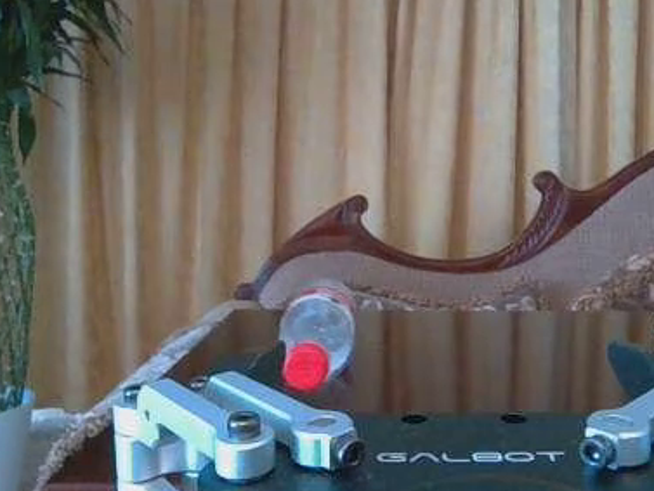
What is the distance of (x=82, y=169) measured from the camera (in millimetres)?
2558

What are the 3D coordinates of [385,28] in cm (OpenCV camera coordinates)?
(21.4, -78.7, 242.8)

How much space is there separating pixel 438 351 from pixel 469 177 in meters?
1.925

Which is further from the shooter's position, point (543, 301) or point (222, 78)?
point (222, 78)

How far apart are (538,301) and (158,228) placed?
143.0 cm

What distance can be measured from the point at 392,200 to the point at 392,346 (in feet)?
6.145

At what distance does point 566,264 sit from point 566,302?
0.519ft

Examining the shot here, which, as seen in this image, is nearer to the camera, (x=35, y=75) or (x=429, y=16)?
(x=35, y=75)

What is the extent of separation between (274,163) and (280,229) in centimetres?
24.2

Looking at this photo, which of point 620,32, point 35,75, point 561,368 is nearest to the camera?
point 561,368

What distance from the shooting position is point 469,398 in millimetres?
521

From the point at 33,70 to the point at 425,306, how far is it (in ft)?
3.777

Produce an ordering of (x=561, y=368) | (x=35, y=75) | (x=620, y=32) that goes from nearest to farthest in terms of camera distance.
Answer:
(x=561, y=368), (x=35, y=75), (x=620, y=32)

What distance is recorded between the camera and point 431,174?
97.97 inches

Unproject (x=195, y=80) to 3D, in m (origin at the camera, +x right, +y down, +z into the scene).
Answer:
(-0.470, -0.598, 2.511)

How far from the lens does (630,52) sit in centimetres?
238.3

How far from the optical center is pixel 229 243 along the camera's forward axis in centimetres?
258.1

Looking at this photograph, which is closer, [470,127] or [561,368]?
[561,368]

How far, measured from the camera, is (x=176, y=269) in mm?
2602

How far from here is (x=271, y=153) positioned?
2.527 m

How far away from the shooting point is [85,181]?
256.3 cm

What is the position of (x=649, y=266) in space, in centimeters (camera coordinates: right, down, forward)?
(84.0, 5.7, 170.1)

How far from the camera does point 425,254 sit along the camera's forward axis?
8.237 feet
